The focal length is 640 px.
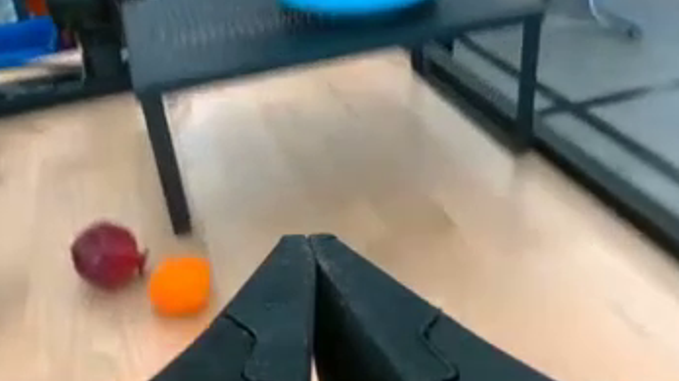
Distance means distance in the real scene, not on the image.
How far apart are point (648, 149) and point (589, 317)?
1984mm

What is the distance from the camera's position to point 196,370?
6.1 cm

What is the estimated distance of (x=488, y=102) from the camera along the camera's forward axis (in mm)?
640

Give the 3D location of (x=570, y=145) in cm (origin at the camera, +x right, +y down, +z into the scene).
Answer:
(19.1, -3.9, 56.5)

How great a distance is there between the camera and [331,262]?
0.093 meters

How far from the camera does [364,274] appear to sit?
0.293 feet

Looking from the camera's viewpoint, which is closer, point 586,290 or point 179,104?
point 586,290

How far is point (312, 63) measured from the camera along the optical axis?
18.25 inches

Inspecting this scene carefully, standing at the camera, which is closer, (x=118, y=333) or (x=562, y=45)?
(x=118, y=333)

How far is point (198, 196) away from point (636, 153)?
1.964m

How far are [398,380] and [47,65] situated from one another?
88.1 centimetres

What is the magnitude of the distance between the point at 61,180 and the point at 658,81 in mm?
2551

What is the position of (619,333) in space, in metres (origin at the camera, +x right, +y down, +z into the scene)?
(0.166, 0.086, 0.416)

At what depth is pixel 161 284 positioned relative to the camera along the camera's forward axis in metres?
0.424

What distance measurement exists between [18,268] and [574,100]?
7.737 feet

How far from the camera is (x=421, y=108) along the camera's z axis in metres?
0.672

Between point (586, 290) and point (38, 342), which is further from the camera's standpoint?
point (586, 290)

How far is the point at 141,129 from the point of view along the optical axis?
660mm

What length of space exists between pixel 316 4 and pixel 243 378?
1.536ft

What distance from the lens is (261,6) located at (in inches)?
21.77

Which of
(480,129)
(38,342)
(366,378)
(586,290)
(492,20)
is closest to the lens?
(366,378)

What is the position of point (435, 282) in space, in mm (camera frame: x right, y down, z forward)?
(64, 63, 455)

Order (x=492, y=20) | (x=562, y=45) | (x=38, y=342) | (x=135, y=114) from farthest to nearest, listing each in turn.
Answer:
(x=562, y=45)
(x=135, y=114)
(x=492, y=20)
(x=38, y=342)
